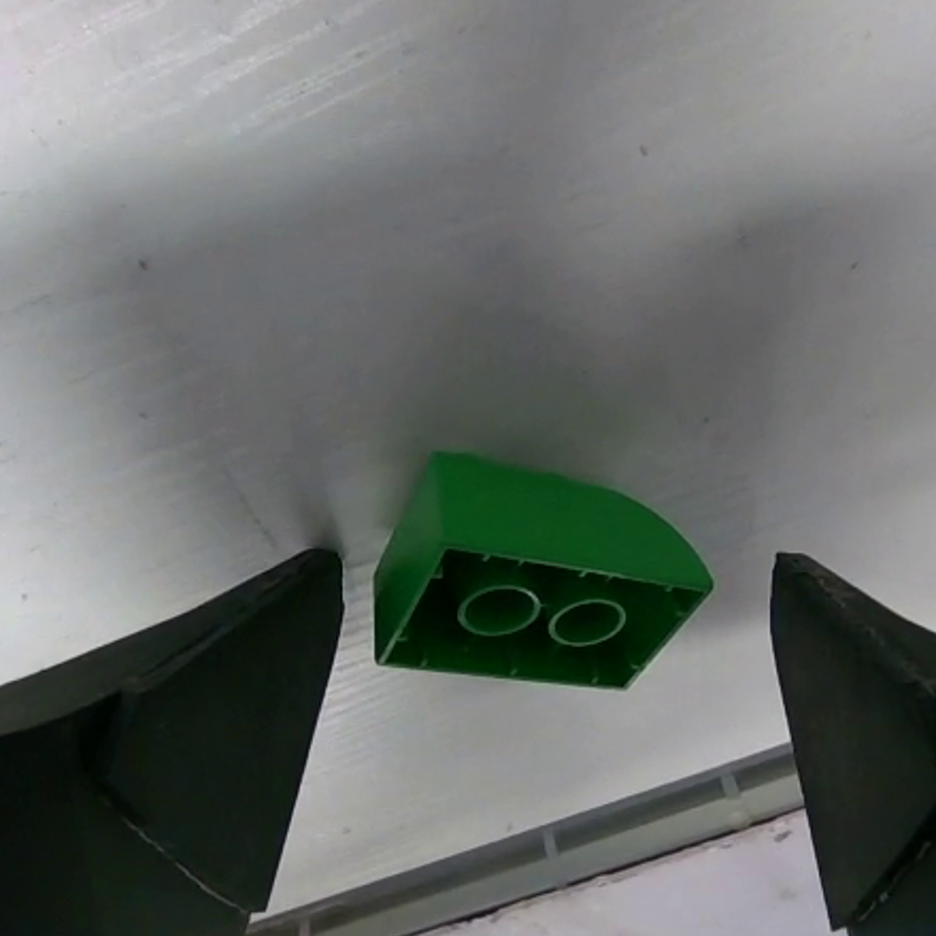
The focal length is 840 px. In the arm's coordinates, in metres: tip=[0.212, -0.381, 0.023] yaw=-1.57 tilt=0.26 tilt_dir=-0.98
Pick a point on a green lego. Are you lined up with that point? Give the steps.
Green lego: at (528, 575)
Spot straight below the gripper: (552, 570)
Error right in the picture ~ -0.005 m
Error up in the picture ~ 0.013 m
Picture right, in the arm's axes = (cos(yaw), sin(yaw)) = (cos(-1.57), sin(-1.57)) = (0.001, -1.000)
Picture up, in the arm's axes = (-sin(yaw), cos(yaw)) = (1.000, 0.001)
Move = error right * picture right + error up * picture up = -0.005 * (0.001, -1.000) + 0.013 * (1.000, 0.001) = (0.013, 0.005) m
Goal = tip + move = (0.212, -0.381) + (0.013, 0.005) = (0.225, -0.376) m
Length of the move = sqrt(0.013**2 + 0.005**2) = 0.014 m
Lined up (within 0.02 m)? 0.014 < 0.02, so yes
